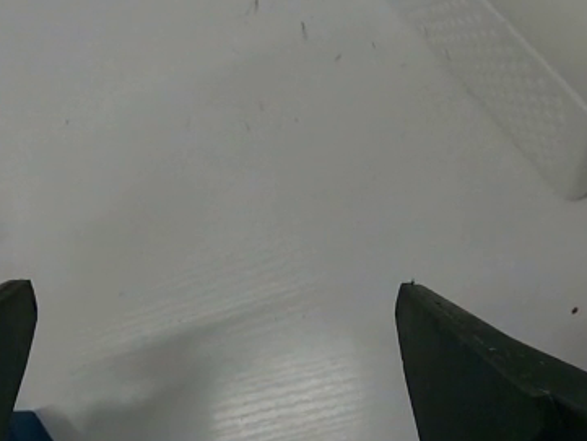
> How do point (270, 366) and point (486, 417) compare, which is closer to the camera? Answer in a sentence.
The nearer to the camera, of point (270, 366) and point (486, 417), is point (486, 417).
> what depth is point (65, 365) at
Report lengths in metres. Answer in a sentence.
Point (65, 365) lies at roughly 0.363 metres from the camera.
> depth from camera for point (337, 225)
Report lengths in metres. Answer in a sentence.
From the viewpoint of this photo, point (337, 225) is 0.337 metres away.
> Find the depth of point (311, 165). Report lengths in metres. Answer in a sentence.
From the lens, point (311, 165) is about 0.349 metres away.
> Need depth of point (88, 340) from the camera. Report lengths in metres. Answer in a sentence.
The distance between the camera and point (88, 340) comes out to 0.362 metres.
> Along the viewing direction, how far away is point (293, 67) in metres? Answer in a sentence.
The depth of point (293, 67) is 0.366 metres.
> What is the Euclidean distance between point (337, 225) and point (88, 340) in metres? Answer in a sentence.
The real-world distance between point (337, 225) and point (88, 340) is approximately 0.159 metres.
